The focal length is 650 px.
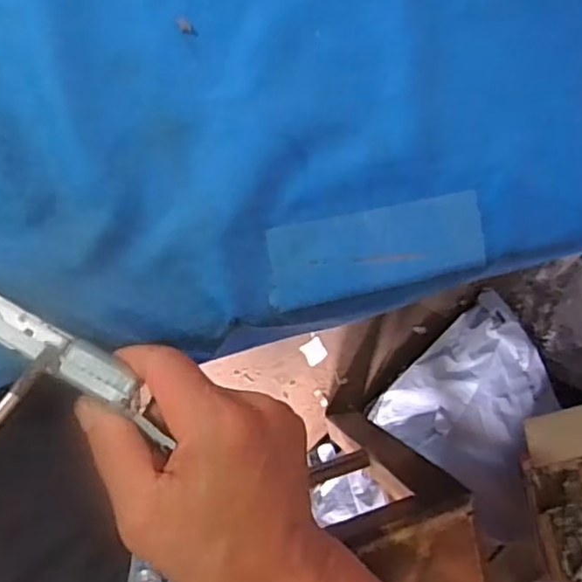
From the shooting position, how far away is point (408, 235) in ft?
1.093

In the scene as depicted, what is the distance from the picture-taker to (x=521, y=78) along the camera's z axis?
343 mm

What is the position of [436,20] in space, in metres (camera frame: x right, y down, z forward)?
(0.075, -0.138, 0.334)

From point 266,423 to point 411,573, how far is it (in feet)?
1.142

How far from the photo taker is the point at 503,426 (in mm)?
972

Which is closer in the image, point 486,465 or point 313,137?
point 313,137

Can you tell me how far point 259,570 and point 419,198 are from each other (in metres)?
0.194

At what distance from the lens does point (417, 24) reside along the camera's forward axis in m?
0.333

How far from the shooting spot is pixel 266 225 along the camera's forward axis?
1.067ft

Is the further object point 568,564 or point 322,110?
point 568,564

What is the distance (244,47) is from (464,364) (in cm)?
73.6

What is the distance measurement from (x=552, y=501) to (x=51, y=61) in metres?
0.909

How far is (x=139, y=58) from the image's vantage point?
0.317 metres

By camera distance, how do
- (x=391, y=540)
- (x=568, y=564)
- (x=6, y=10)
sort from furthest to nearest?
1. (x=568, y=564)
2. (x=391, y=540)
3. (x=6, y=10)

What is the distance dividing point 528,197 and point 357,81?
108mm

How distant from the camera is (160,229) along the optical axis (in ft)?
1.043

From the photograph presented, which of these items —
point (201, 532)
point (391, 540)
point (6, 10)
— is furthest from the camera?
point (391, 540)

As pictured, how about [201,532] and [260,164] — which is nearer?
[201,532]

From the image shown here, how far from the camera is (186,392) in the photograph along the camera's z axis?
0.889ft

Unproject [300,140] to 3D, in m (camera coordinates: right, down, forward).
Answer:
(0.005, -0.075, 0.326)

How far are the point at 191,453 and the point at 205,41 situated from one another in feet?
0.643

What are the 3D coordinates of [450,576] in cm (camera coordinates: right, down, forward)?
(14.1, 25.3, 55.9)

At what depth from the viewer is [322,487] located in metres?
0.944
